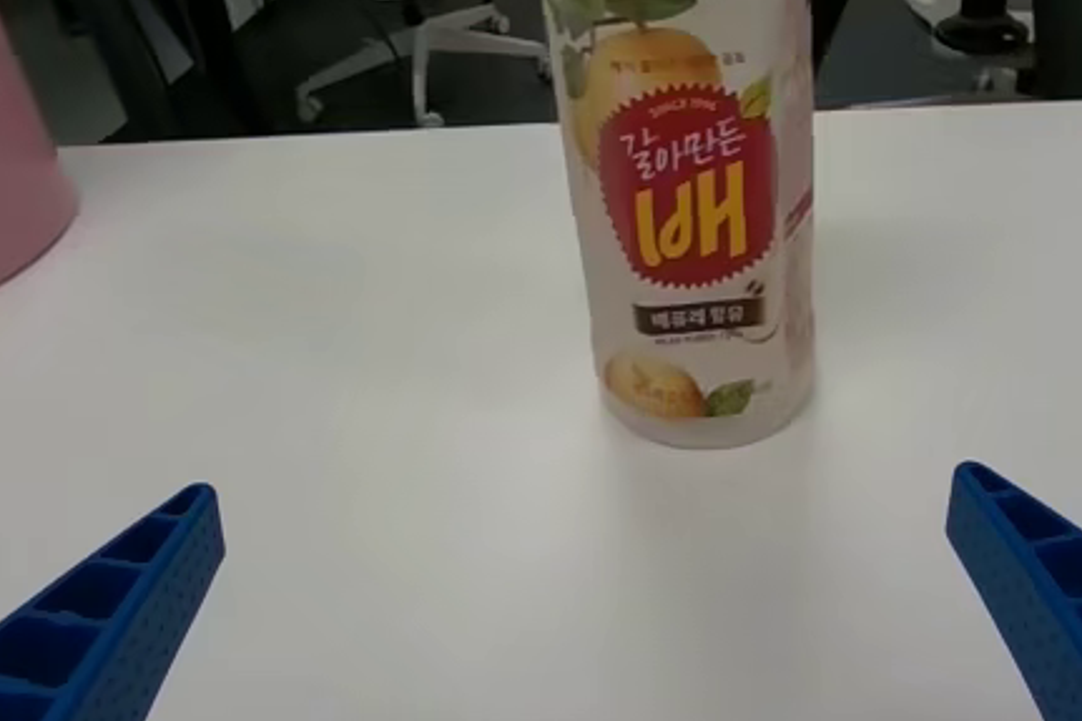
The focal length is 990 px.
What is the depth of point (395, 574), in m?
0.261
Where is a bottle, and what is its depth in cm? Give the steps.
Location: (684, 71)
Endpoints: (550, 49), (809, 20)
Apparent size = √((809 - 550)² + (49 - 20)²) = 261 px
Physical size ≈ 6.4 cm
Depth = focal length × physical size / apparent size = 990 × 6.4 / 261 = 24.3 cm
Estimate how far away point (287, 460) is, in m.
0.304
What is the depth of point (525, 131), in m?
0.480
